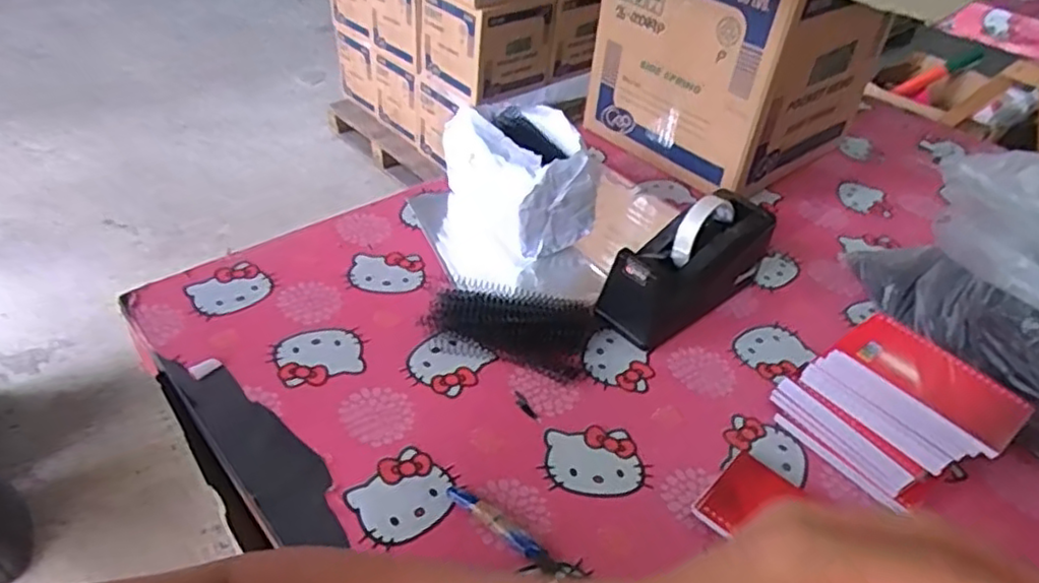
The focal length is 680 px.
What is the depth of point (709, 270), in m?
0.679
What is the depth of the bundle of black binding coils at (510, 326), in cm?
68.7
